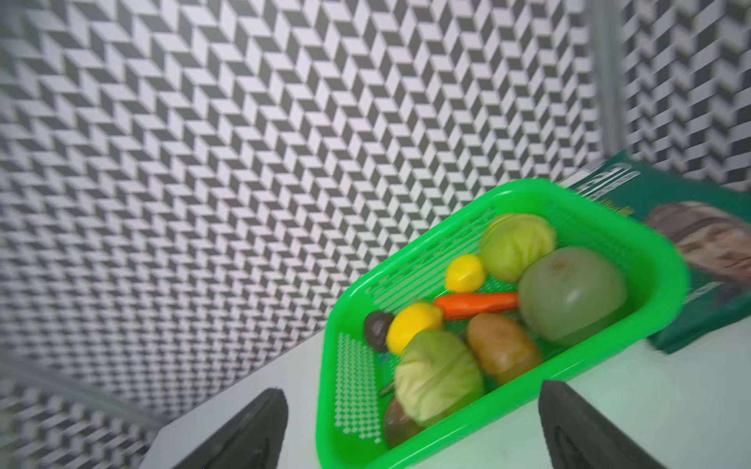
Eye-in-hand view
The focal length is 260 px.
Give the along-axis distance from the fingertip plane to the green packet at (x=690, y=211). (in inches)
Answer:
8.7 inches.
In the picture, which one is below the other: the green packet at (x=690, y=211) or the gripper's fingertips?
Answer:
The gripper's fingertips.
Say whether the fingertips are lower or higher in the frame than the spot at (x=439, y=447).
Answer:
Higher.
